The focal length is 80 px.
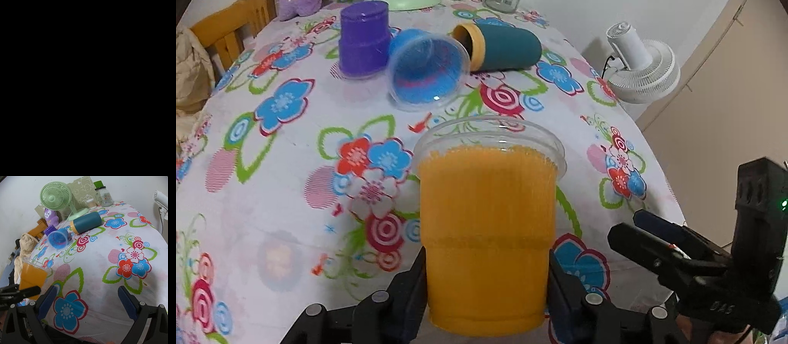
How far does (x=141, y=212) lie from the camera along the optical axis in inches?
17.60

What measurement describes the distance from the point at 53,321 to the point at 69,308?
55 mm

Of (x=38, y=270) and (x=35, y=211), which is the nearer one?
(x=38, y=270)

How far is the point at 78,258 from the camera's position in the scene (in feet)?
0.69

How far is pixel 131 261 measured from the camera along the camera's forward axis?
13.3cm

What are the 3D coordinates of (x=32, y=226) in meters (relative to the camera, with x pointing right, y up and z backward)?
(-0.605, 0.409, -0.739)

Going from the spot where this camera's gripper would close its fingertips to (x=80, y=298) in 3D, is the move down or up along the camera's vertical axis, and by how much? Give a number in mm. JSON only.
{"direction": "down", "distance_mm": 28}

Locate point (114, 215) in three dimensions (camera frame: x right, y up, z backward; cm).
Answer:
(12.7, 19.5, -28.5)

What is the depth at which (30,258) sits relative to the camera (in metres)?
0.44

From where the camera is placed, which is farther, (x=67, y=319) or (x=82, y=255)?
(x=82, y=255)

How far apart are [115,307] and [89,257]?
0.12 metres

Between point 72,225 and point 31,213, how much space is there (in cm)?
73.7

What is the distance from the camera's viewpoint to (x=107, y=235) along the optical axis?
8.52 inches

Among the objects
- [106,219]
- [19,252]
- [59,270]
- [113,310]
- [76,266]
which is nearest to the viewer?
[113,310]

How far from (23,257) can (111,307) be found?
2.693ft

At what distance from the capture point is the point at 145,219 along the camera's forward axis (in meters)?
0.19

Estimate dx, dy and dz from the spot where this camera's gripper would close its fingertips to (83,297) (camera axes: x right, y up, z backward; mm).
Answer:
(-8, -25, -9)

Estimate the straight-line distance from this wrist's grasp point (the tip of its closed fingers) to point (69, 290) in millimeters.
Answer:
54

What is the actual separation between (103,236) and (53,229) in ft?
0.72

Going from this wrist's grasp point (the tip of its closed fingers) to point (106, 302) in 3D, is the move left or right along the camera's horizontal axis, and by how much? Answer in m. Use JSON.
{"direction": "right", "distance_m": 0.030}

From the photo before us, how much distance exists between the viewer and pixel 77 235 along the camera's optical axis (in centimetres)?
29.6

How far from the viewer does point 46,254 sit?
0.33m

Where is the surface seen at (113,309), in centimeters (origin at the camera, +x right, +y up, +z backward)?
(4.5, -7.6, -9.9)

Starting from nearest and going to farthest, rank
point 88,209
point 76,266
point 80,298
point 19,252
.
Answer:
1. point 80,298
2. point 76,266
3. point 88,209
4. point 19,252

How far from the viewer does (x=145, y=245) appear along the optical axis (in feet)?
0.45

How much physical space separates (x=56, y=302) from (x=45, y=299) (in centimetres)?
9.5

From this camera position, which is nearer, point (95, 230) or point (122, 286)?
point (122, 286)
